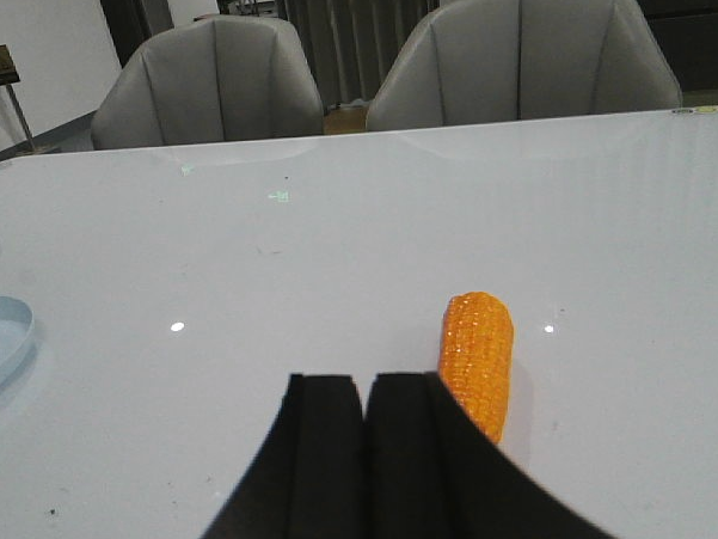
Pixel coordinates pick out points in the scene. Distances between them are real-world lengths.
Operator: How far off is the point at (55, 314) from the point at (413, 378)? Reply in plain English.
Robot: distance from the point at (413, 378) to the point at (55, 314) is roughly 50.2 cm
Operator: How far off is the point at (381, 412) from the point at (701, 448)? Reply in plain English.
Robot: distance from the point at (701, 448) to the point at (381, 412) is roughly 28.5 cm
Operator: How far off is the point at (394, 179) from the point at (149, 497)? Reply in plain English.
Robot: distance from the point at (149, 497) to the point at (394, 179) is roughly 46.7 cm
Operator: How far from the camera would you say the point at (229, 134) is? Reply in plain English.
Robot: The estimated depth of the point at (229, 134) from the camera is 124.6 cm.
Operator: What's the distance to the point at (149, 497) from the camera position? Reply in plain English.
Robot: As far as I can tell, the point at (149, 497) is 33.2 cm from the camera.
